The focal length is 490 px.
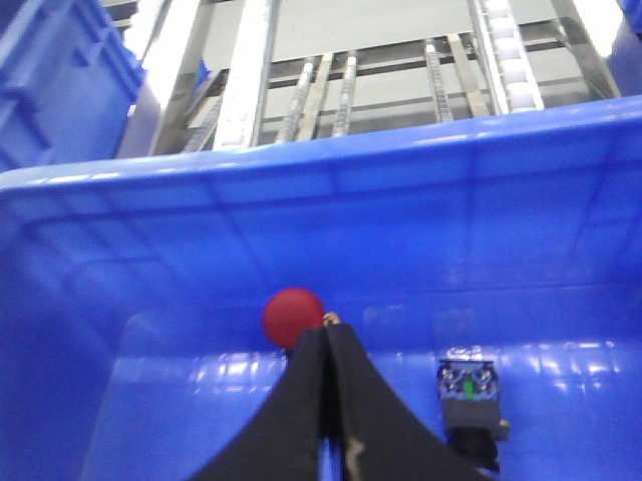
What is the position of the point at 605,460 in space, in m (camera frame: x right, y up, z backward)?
(0.156, -0.128, -0.275)

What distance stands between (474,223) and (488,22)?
15.28 inches

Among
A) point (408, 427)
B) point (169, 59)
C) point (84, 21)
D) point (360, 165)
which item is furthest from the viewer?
point (169, 59)

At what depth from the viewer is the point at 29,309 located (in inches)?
11.78

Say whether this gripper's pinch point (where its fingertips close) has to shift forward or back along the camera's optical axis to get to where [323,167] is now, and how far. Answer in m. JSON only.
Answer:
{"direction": "forward", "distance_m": 0.126}

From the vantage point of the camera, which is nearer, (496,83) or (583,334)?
(583,334)

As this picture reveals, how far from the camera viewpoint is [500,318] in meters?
0.330

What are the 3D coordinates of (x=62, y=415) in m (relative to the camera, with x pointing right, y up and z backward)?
(-0.168, -0.119, -0.317)

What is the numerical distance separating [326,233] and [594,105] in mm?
149

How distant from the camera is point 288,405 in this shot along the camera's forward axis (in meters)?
0.081

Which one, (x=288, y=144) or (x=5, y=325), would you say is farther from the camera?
(x=5, y=325)

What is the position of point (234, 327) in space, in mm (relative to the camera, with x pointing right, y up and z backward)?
(-68, -72, -367)

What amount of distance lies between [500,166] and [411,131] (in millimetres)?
46

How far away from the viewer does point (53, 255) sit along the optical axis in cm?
31.4

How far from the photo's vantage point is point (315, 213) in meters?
0.274

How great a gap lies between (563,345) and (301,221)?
184 millimetres

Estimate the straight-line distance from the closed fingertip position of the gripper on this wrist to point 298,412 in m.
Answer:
0.039

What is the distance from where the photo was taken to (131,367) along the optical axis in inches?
14.41

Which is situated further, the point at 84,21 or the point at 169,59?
the point at 169,59

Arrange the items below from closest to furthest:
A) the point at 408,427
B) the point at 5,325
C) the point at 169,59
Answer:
the point at 408,427
the point at 5,325
the point at 169,59

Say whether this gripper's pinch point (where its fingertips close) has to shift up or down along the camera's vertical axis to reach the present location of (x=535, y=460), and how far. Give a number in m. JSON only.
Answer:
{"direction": "down", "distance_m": 0.100}

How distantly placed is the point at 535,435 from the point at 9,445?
0.299m

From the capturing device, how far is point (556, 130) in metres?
0.220

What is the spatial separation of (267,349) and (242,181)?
0.148 metres

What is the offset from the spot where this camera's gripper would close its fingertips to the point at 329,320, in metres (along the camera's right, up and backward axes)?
(0.002, -0.029, -0.212)

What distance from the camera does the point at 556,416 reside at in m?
0.292

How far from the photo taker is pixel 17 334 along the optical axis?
28.8cm
